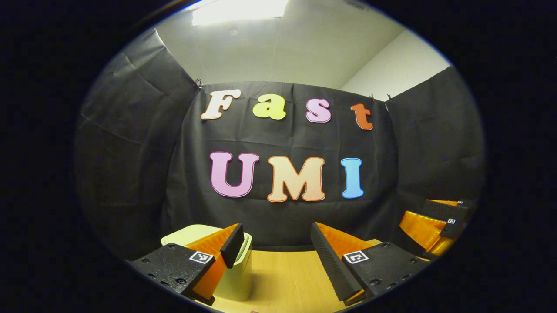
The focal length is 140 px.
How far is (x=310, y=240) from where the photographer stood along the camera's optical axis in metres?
0.671

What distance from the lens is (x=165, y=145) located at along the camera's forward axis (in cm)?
65.1

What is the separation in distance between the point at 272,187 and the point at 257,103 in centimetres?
63.5

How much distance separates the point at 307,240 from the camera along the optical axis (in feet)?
2.200

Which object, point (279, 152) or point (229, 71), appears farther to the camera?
point (229, 71)

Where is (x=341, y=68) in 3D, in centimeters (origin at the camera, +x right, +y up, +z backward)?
(99.8, 161.4, -156.1)

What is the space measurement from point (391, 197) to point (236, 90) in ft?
4.749

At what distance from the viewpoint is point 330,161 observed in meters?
0.771

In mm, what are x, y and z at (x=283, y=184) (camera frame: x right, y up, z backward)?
(27, -158, -731)

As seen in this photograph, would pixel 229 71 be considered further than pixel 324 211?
Yes

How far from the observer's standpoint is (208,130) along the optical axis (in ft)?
2.631

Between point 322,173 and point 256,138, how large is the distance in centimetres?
45.2

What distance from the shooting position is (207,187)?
71.9 centimetres

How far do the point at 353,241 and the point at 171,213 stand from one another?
1.029 m

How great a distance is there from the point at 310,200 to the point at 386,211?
23.58 inches

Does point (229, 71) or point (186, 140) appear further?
point (229, 71)

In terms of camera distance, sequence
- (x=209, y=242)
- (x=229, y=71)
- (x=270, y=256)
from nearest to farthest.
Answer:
(x=209, y=242) → (x=270, y=256) → (x=229, y=71)

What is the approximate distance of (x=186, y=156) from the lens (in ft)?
2.494

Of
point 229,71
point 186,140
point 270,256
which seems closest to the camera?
point 270,256

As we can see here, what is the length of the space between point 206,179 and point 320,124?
2.654 ft

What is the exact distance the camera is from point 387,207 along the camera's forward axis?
2.195ft

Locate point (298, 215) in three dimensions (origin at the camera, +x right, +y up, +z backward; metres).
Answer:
(0.109, -0.360, -0.693)

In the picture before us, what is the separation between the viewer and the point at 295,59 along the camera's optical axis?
4.975 feet
